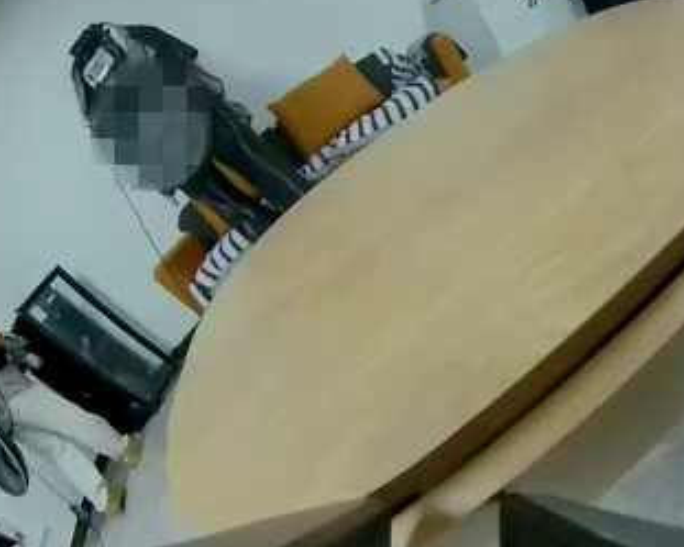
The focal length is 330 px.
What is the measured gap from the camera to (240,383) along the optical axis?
0.718 feet

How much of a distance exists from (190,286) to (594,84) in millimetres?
1604

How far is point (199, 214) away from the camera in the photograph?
6.292ft

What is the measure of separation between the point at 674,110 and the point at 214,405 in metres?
0.347

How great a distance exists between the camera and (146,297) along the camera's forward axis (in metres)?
2.132

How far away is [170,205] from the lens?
198.6 cm

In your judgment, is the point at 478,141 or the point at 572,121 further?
the point at 478,141

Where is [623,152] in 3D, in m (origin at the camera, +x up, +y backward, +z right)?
(0.068, -0.127, 0.135)

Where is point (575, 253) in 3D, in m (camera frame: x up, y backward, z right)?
(0.010, -0.106, 0.087)

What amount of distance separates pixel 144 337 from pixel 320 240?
2.329m

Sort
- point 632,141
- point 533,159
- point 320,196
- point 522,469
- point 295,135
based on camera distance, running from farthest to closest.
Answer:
point 295,135, point 320,196, point 533,159, point 632,141, point 522,469

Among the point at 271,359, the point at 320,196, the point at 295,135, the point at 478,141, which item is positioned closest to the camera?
the point at 271,359

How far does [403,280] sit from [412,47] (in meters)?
1.671

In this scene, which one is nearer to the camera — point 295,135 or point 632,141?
point 632,141

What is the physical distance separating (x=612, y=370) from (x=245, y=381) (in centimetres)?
20.8

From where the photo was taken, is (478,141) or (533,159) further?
(478,141)

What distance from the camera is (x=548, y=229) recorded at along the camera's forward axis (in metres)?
0.126

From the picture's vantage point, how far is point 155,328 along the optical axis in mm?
2215

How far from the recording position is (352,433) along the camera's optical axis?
0.396 ft

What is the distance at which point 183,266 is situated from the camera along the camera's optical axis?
159.6cm

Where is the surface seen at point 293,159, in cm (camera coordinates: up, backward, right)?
(60.3, -180.1, -26.6)

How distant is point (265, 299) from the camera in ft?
0.991
